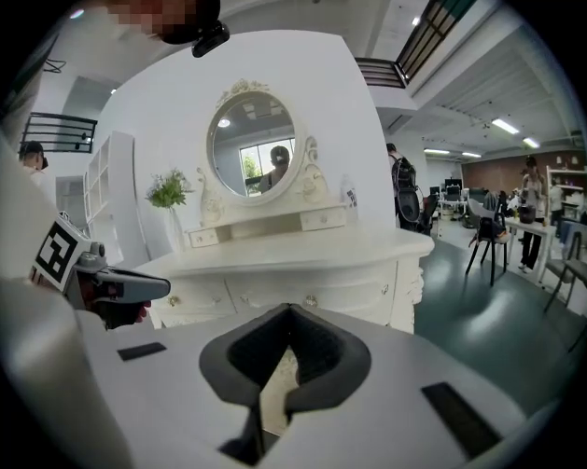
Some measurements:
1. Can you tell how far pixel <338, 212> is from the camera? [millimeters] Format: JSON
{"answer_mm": 520}
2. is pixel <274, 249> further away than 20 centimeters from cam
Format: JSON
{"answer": true}
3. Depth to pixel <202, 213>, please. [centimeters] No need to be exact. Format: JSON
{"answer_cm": 69}
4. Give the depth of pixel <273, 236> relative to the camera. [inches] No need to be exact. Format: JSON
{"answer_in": 22}
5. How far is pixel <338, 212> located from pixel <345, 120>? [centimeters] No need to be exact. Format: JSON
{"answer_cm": 48}
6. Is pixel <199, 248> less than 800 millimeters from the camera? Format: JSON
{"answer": true}
